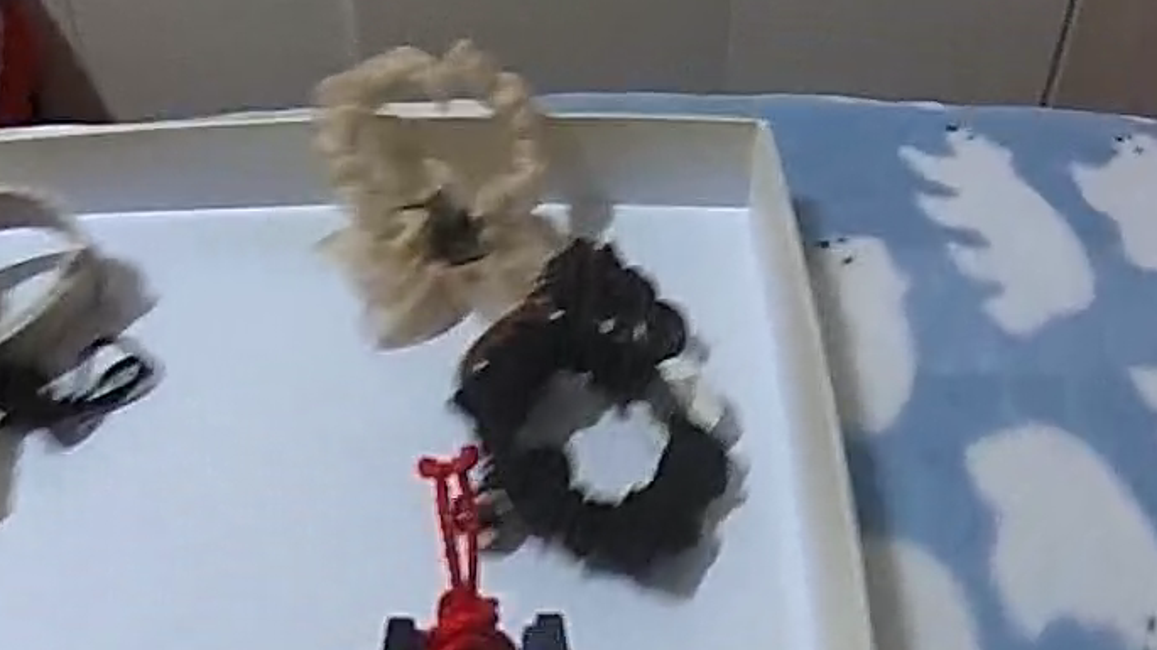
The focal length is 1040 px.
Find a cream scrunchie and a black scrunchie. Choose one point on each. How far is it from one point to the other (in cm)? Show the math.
Cream scrunchie: pixel (441, 245), depth: about 28.6 cm
Black scrunchie: pixel (592, 321), depth: about 25.9 cm
Offset in the image plane: about 4.4 cm
Depth offset = 28.6 - 25.9 = 2.7 cm
Total distance = sqrt(offset in the image plane^2 + depth offset^2) = sqrt(4.4^2 + 2.7^2) = 5.2 cm
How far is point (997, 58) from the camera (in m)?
1.046
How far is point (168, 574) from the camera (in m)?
0.246
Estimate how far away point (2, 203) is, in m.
0.294
